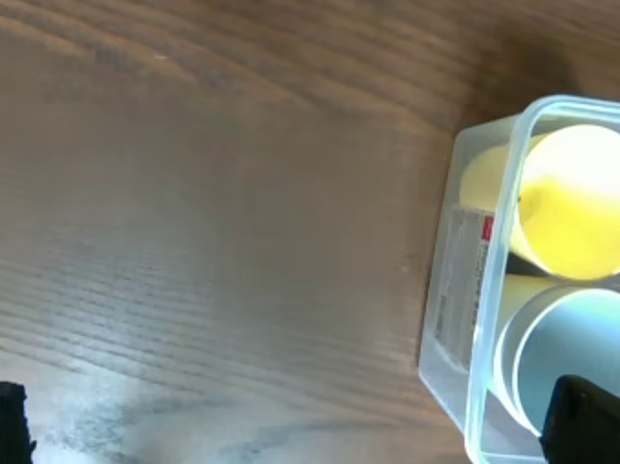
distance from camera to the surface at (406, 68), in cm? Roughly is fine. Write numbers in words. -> thirty-six centimetres
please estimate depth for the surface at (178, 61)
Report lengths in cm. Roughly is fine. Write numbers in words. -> thirty-four centimetres
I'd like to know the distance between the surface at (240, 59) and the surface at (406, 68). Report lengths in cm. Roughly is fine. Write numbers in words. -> ten centimetres
